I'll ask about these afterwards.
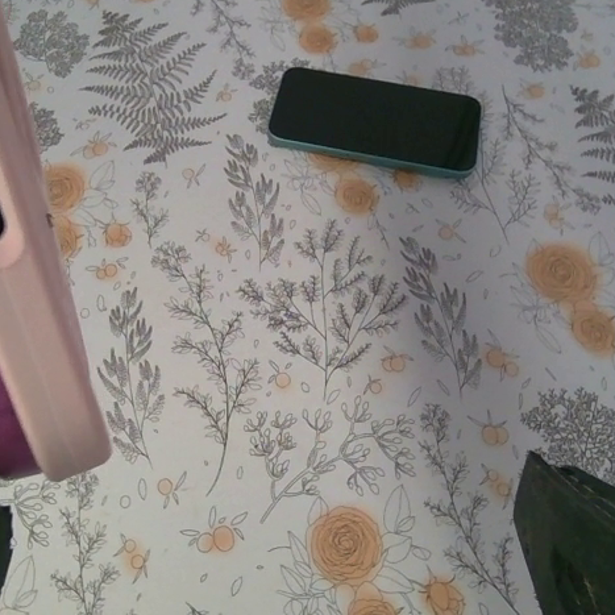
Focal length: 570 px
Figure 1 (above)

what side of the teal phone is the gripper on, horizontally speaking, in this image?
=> Left
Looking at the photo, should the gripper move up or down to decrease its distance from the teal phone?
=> Up
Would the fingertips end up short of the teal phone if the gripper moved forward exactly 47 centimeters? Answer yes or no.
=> No
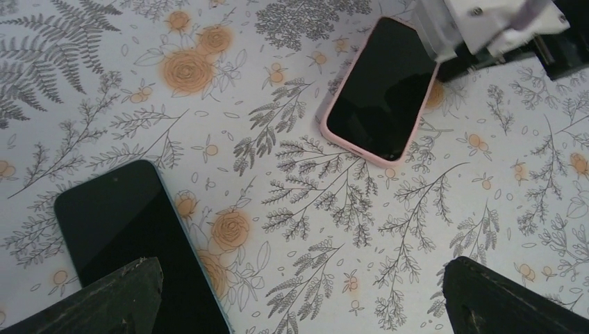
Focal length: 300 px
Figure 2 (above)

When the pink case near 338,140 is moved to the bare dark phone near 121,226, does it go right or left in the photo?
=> Left
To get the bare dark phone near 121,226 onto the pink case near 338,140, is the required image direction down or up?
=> Up
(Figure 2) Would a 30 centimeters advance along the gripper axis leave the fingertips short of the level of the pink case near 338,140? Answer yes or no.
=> No
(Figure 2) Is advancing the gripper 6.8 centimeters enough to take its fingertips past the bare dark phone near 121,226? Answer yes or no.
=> No
